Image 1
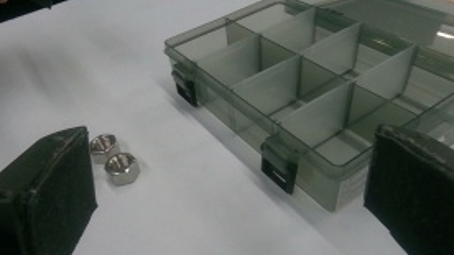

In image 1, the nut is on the left.
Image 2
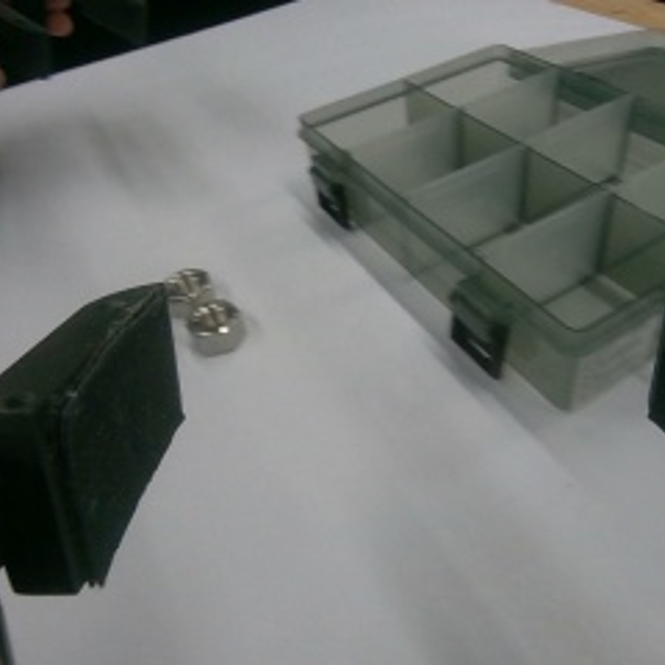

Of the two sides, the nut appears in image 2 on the left.
